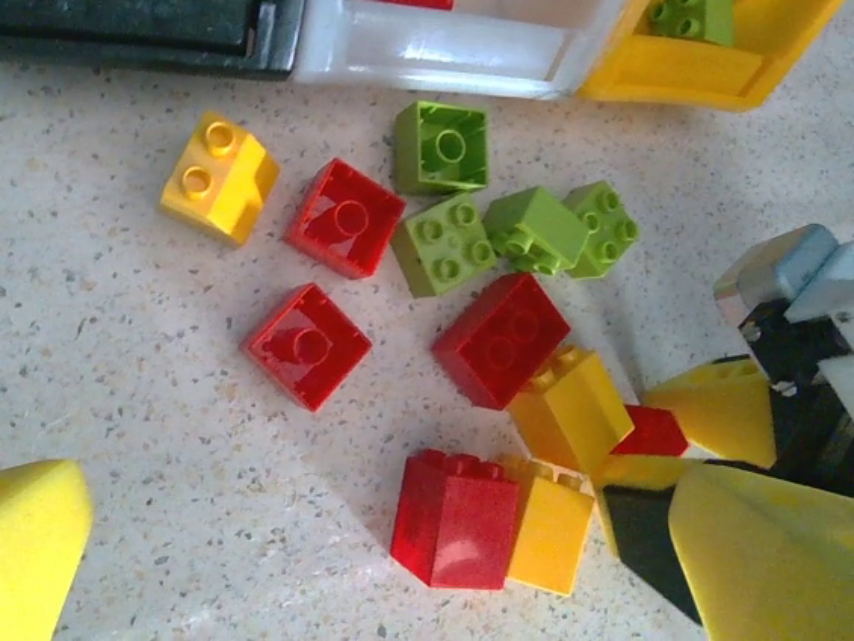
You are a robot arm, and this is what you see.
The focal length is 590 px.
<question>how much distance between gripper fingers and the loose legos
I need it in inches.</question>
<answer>roughly 5.2 in</answer>
